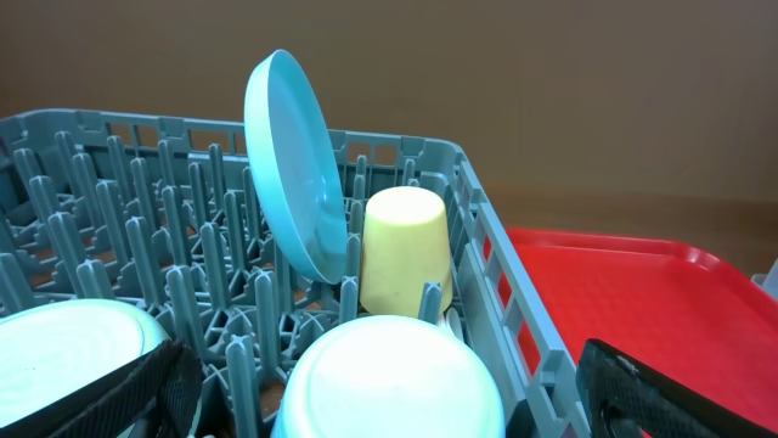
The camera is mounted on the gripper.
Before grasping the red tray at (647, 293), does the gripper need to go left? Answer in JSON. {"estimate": false}
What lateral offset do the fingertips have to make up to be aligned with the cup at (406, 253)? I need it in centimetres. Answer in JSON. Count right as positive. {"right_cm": 1.2}
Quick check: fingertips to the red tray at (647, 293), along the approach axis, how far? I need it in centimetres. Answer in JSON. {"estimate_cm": 26.4}
